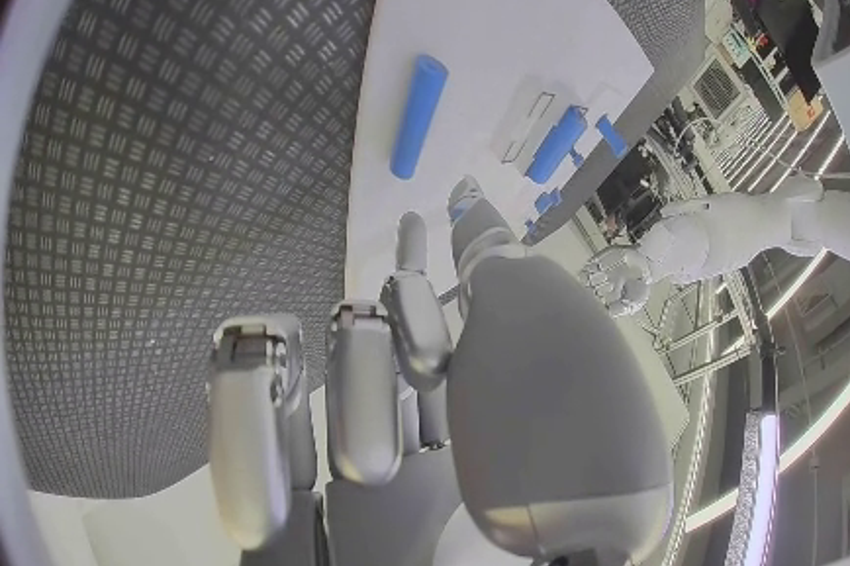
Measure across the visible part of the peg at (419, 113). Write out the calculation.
Real size ~ 5.0 cm
Opposite edges: (403, 179), (433, 58)
Size in the image = sqrt((433 - 403)**2 + (179 - 58)**2) = 125 px
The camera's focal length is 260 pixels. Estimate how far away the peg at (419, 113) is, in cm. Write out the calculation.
Distance = focal length * real size / size in the image = 260 * 5.0 / 125 = 10.4 cm
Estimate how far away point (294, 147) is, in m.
0.094
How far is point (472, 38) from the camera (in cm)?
10.4
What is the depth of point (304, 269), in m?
0.159
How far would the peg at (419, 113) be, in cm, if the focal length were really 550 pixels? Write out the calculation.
Distance = focal length * real size / size in the image = 550 * 5.0 / 125 = 22.0 cm
